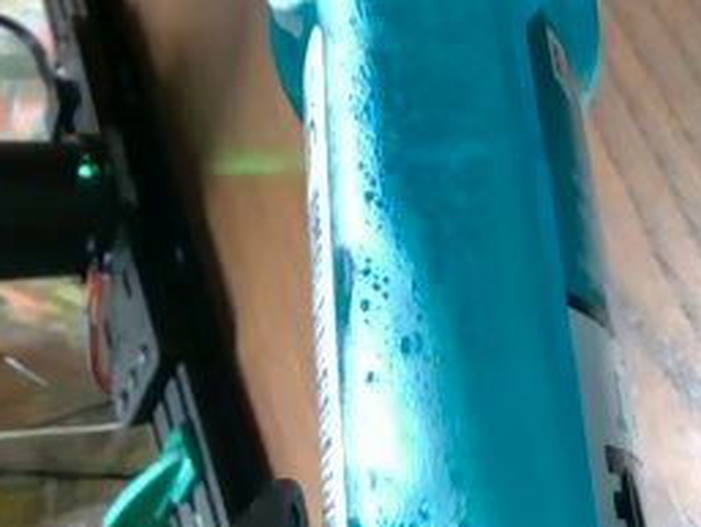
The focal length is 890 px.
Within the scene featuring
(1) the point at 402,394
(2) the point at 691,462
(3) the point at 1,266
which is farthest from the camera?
(3) the point at 1,266

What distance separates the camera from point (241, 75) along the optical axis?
0.349m

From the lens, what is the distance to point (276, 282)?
329 mm

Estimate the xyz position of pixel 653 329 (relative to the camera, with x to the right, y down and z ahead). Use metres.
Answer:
(0.063, 0.014, 0.176)

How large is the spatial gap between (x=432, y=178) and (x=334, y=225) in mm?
12

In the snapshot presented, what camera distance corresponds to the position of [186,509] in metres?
0.366

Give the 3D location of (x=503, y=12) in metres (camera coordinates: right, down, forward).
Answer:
(0.016, -0.027, 0.092)

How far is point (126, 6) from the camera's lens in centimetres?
46.7

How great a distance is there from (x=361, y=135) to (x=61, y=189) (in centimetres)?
33.1

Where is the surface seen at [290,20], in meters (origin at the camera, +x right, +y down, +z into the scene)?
(-0.007, -0.028, 0.104)

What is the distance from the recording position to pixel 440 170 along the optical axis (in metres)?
0.088

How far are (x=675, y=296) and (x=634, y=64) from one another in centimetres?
4.9

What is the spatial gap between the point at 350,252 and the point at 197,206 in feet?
1.019

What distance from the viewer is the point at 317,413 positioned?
1.007 ft

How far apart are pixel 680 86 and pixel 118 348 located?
0.984 ft

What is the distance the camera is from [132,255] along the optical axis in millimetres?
393

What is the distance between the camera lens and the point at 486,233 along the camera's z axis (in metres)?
0.085

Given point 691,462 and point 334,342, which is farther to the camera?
point 691,462

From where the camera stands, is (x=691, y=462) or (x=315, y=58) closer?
(x=315, y=58)

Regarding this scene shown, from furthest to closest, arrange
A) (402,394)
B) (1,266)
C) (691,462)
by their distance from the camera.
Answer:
(1,266), (691,462), (402,394)

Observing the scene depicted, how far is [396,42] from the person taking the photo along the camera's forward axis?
0.093 metres

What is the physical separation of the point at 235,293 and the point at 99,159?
101 millimetres

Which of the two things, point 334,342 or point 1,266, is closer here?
point 334,342
